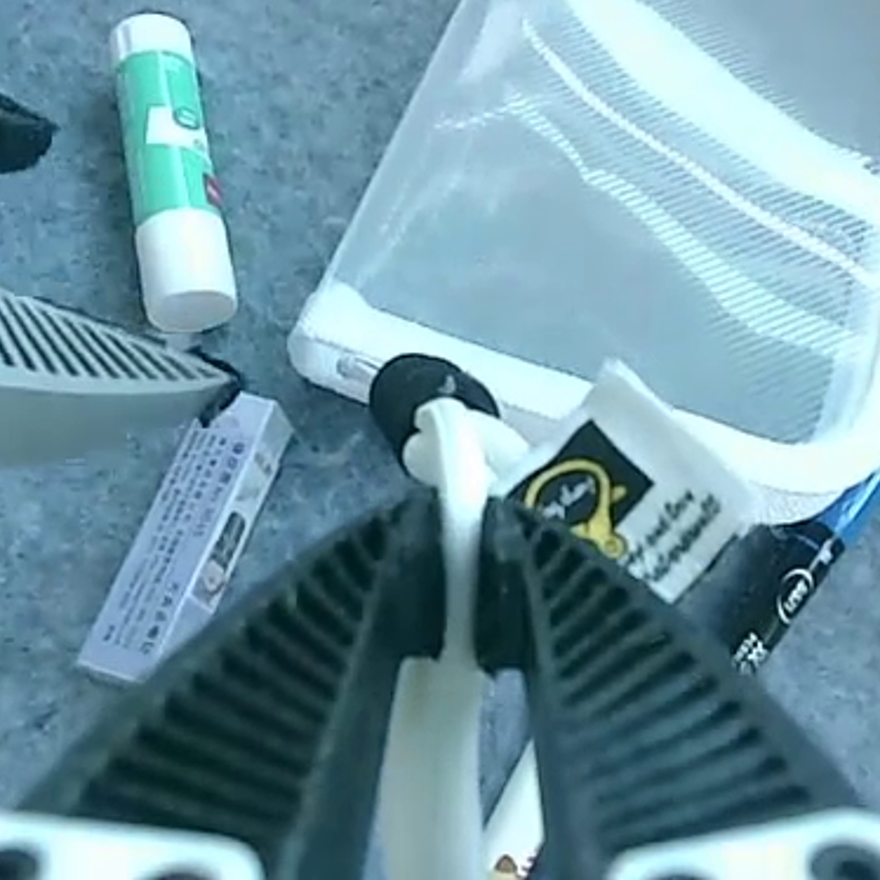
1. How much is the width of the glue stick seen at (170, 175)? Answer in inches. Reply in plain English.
A grasp on the glue stick seen at (170, 175) requires a jaw opening of about 0.7 in.
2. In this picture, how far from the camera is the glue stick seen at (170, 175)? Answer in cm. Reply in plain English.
From the viewpoint of this photo, the glue stick seen at (170, 175) is 24.5 cm away.
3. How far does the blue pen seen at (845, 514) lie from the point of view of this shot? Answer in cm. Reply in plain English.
Along the camera's viewing axis, the blue pen seen at (845, 514) is 22.5 cm out.
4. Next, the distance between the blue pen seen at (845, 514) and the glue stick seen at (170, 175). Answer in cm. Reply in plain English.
distance from the blue pen seen at (845, 514) to the glue stick seen at (170, 175) is roughly 16.9 cm
